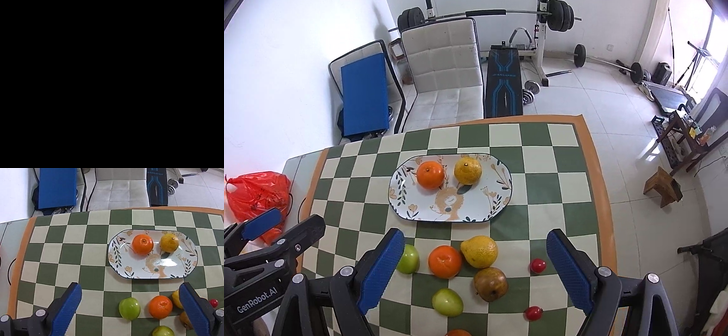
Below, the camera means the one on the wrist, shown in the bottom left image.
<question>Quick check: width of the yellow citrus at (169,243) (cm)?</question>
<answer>Something like 5.7 centimetres.</answer>
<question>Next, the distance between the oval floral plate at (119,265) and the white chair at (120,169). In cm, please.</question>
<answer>Straight line: 84.5 centimetres.</answer>
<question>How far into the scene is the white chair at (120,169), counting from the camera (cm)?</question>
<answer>Depth: 96.4 centimetres.</answer>
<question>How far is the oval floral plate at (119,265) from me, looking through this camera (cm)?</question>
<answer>It's roughly 40.4 centimetres from the lens.</answer>
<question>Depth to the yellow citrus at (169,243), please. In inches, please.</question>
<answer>Close to 15.4 inches.</answer>
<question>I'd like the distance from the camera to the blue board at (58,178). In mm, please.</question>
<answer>801 millimetres, roughly.</answer>
